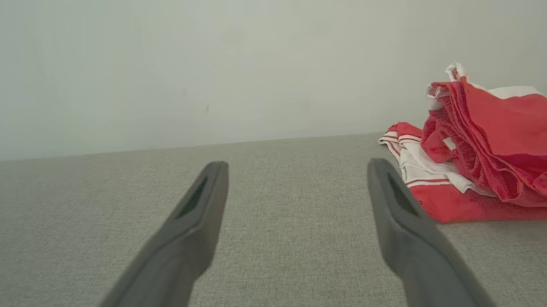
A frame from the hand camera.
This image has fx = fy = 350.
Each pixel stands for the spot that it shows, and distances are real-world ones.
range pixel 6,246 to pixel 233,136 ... 15 in
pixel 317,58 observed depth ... 23 in
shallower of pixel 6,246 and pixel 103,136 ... pixel 6,246
